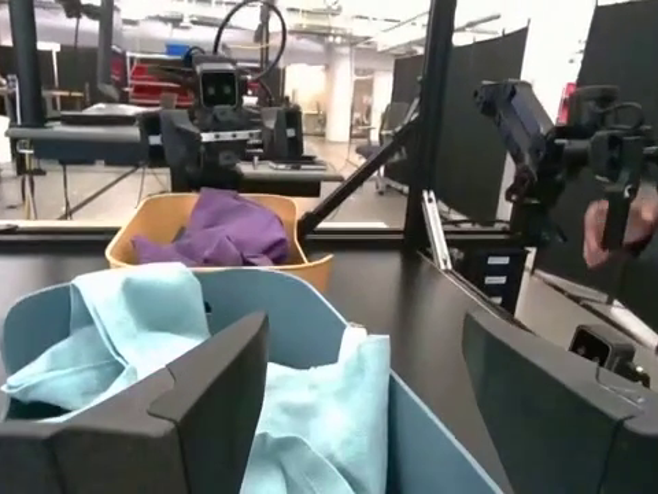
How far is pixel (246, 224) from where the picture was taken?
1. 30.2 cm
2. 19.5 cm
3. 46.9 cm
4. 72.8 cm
3
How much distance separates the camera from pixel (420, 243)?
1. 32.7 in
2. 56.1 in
1
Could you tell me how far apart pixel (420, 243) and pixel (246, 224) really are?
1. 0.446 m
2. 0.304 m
1
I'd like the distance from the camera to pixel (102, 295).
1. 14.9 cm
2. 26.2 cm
2
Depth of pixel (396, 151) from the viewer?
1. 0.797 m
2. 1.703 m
1
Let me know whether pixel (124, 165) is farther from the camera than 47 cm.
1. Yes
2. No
1
